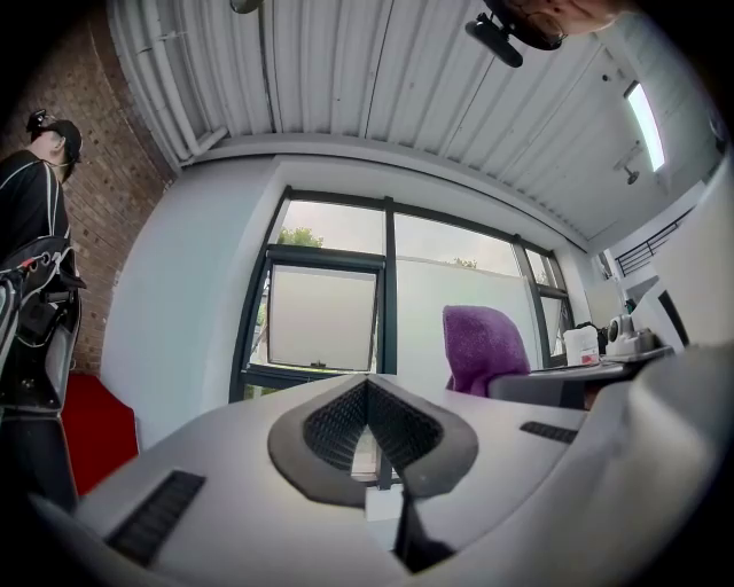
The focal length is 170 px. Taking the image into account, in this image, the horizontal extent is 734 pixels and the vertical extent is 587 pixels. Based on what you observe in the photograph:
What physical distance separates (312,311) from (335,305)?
0.173 meters

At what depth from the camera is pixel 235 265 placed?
2.653 feet

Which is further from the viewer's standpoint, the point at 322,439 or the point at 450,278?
the point at 450,278

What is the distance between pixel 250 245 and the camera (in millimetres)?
936

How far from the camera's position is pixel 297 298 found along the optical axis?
1218mm

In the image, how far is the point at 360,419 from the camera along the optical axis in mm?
92

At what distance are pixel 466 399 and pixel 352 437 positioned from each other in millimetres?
67

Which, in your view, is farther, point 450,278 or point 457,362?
point 450,278

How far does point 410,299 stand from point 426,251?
48.5 cm

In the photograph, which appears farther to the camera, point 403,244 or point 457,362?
point 403,244

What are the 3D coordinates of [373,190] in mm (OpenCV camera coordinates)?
(65, -877, 1387)

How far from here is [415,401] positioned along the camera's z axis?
7.0 centimetres

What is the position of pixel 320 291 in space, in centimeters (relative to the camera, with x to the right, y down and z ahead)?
(-33.2, 0.4, 124.5)

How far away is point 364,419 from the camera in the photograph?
3.75 inches

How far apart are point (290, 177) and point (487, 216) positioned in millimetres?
1921

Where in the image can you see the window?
(343, 308)

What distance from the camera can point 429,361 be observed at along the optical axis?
3.462ft

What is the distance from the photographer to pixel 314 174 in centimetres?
123.9
